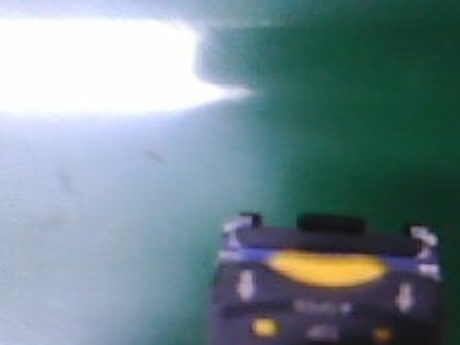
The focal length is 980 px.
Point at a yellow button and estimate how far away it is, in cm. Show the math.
Pixel: (325, 271)
Edges: (270, 266), (383, 273)
Size in the image = sqrt((383 - 270)^2 + (273 - 266)^2) = 113 px
Actual size ≈ 1.4 cm
Distance = focal length * actual size / size in the image = 980 * 1.4 / 113 = 12.1 cm
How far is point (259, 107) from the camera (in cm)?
20.7
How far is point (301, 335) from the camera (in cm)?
11.7
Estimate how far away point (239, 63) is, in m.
0.206
